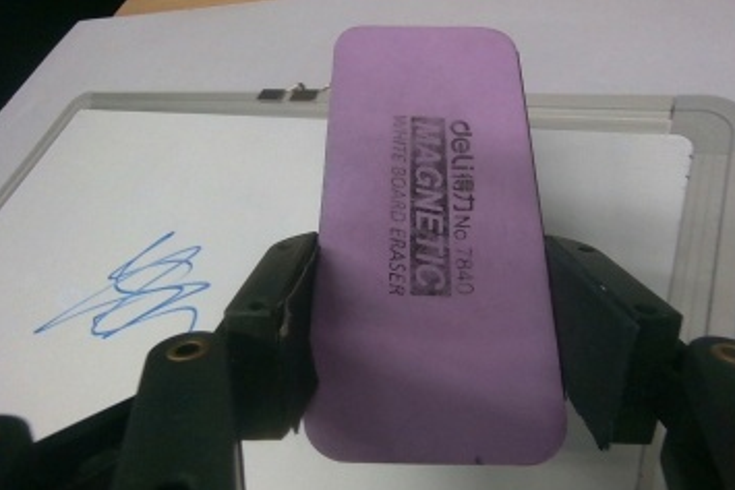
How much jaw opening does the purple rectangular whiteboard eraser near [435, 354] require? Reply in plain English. To fit around the purple rectangular whiteboard eraser near [435, 354], the fingers should spread 0.05 metres.
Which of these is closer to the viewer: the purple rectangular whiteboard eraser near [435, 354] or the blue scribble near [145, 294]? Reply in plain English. Comparing the purple rectangular whiteboard eraser near [435, 354] with the blue scribble near [145, 294], the nearer to the camera is the purple rectangular whiteboard eraser.
